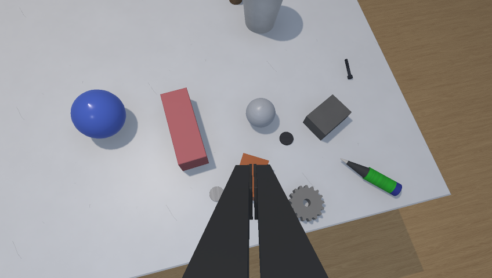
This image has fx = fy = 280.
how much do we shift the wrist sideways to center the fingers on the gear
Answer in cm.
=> 8.1 right
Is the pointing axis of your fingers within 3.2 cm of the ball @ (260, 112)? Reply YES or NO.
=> YES.
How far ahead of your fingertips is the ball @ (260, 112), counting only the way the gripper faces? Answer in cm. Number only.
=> 24.5
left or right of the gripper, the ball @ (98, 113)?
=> left
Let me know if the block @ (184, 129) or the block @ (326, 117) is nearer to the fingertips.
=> block @ (184, 129)
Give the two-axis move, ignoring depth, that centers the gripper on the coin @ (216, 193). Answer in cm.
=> 4.8 left, then 12.3 down
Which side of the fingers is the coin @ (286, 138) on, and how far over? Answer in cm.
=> 5.1 right
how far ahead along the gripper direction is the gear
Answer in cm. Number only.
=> 20.0
